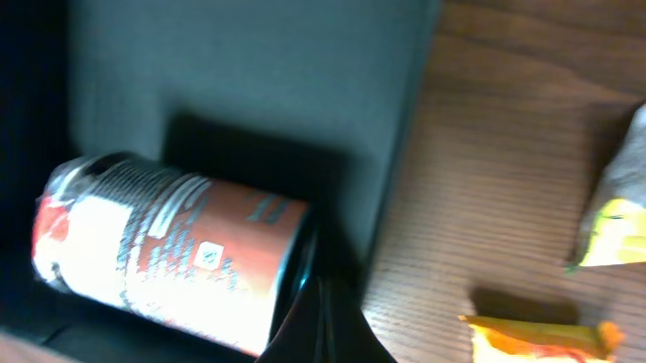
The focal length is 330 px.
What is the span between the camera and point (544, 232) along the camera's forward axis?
0.153 m

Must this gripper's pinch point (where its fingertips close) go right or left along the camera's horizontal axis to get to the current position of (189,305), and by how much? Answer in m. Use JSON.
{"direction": "left", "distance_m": 0.047}

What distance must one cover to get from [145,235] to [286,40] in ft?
0.347

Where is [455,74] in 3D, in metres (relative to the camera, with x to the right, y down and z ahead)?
(0.062, -0.048, 0.148)

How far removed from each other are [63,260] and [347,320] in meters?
0.120

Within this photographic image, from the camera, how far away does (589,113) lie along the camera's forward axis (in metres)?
0.140

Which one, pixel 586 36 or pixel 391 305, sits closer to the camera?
pixel 586 36

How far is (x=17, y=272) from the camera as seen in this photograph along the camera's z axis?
0.529 ft

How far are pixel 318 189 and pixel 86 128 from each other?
14.4 centimetres

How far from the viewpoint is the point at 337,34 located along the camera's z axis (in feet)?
0.494

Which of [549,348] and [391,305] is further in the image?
[391,305]

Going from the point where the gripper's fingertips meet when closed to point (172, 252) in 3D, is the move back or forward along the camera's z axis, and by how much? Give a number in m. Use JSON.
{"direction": "forward", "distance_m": 0.025}

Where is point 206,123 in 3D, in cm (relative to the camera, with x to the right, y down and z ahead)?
(-6.1, -3.0, 17.4)

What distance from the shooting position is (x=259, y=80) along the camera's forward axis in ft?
0.535

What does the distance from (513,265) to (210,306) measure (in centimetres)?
14.0

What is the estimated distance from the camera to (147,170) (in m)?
0.140

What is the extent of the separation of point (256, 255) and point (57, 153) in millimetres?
148

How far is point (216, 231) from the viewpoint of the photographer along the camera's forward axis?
0.122m

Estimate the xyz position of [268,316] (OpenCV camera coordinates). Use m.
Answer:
(-0.018, 0.047, 0.113)

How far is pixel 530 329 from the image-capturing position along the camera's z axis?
154 mm

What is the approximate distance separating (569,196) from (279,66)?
0.486 ft

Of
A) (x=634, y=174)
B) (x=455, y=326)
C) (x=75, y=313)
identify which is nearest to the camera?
(x=634, y=174)

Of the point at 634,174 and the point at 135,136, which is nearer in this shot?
the point at 634,174

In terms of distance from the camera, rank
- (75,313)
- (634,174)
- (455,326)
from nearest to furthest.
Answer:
1. (634,174)
2. (75,313)
3. (455,326)

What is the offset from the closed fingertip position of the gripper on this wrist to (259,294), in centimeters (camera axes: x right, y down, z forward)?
(-2.1, 0.5, 1.9)

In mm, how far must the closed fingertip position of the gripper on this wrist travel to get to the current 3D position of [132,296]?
77

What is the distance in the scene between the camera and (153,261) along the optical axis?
0.120 meters
